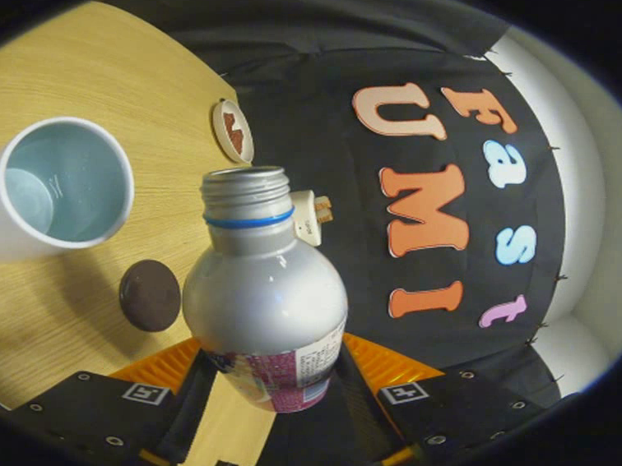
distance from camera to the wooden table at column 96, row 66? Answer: 15.0 centimetres
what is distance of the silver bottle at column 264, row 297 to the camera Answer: 8.7 centimetres
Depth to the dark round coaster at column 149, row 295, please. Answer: 25.9 centimetres
